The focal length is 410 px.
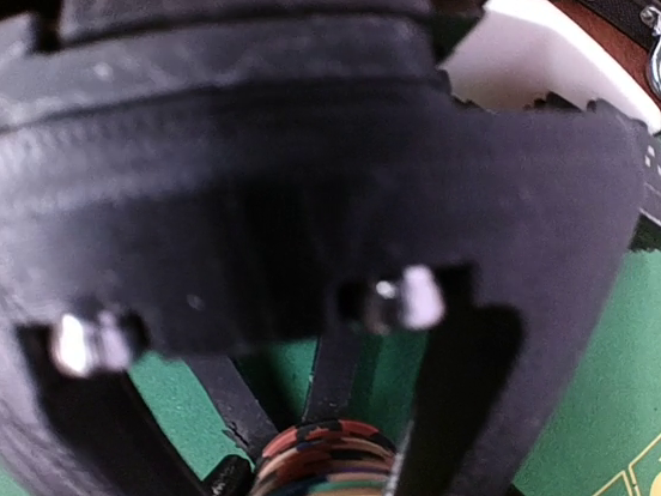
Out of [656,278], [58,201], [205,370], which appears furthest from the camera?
[656,278]

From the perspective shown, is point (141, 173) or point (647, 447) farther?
point (647, 447)

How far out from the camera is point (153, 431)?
0.04 meters

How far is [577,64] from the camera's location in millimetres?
64

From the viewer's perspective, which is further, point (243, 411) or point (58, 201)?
point (243, 411)

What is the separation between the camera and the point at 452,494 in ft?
0.12

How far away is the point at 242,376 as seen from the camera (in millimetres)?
109

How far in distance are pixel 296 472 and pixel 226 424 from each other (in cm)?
4.2

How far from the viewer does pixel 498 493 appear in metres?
0.04

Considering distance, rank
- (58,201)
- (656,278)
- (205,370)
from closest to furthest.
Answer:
(58,201) < (205,370) < (656,278)

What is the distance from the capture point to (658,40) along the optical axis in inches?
5.89

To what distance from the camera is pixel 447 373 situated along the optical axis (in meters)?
0.04

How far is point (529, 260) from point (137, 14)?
3.3 cm

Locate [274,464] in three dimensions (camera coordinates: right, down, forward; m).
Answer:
(-0.012, 0.046, 0.078)

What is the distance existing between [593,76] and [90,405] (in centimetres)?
9.4

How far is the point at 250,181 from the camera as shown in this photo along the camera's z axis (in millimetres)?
23

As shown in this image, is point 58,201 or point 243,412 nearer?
point 58,201

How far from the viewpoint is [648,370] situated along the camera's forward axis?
120mm

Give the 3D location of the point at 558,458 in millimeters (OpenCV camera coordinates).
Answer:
(78, 72, 111)

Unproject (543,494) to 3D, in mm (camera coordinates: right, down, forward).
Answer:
(72, 84, 108)

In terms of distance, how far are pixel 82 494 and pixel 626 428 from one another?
166mm
